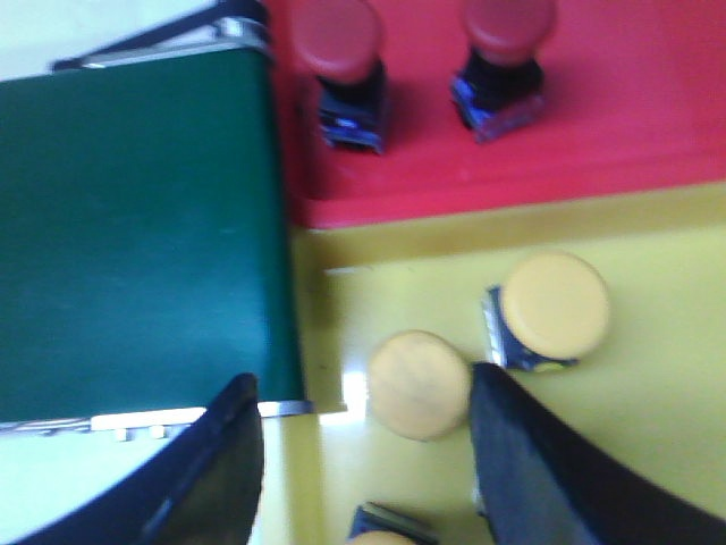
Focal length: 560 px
Query: If x were measured rightward from the left edge, which of the red tray at x=633, y=119 and the image centre would have the higher x, the object or the centre?
Result: the object
Query: From the viewpoint of someone standing in front of the camera but facing toward the lens, on which side, right or left, does the large-looking yellow round button at x=556, y=307 sit relative to the red button at x=336, y=33?
Result: left
Query: Shove the large-looking yellow round button at x=556, y=307 toward the red button at x=336, y=33: does it go right or left in this picture?
Result: left
